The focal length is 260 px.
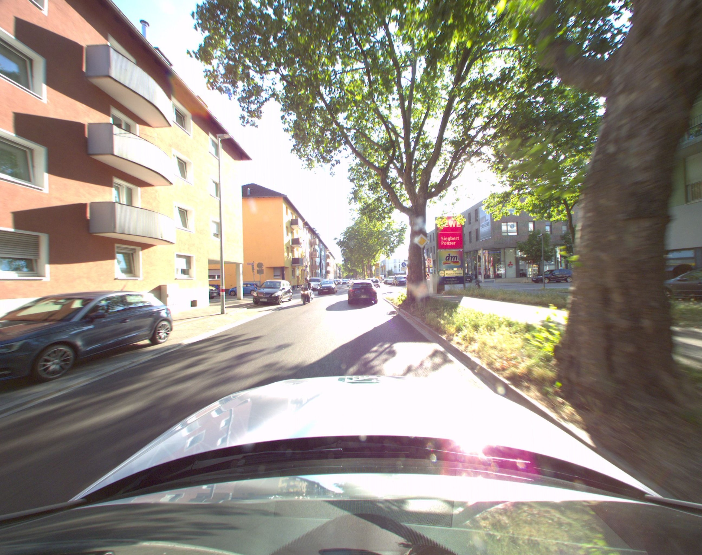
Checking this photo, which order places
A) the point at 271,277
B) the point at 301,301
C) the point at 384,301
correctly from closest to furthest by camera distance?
1. the point at 384,301
2. the point at 301,301
3. the point at 271,277

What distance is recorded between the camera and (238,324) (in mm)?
9899

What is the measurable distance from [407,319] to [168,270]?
11.8 metres

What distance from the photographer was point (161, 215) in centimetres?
1108

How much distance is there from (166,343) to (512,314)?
29.9ft

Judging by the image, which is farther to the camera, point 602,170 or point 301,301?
point 301,301

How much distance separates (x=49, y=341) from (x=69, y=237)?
21.0 ft

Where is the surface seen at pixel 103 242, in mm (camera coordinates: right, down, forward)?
(-9410, -1214, 9799)

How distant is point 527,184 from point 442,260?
18320 mm

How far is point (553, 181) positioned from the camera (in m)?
3.22

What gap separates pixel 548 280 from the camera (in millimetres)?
31826

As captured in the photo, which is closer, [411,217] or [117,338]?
[117,338]

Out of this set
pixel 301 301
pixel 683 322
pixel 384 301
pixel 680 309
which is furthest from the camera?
pixel 301 301

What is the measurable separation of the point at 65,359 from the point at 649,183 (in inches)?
336

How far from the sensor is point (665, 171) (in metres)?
2.58

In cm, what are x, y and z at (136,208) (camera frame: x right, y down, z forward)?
(-840, -253, 1005)

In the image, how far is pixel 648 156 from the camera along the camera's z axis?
2.42 meters

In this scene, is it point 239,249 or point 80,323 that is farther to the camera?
point 239,249

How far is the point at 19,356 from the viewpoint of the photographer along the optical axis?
4.11 meters

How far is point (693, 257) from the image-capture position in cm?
1599

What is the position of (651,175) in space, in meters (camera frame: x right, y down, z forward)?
(2.75, -0.93, 2.44)

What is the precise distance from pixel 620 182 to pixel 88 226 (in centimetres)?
1373

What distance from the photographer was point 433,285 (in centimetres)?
2015
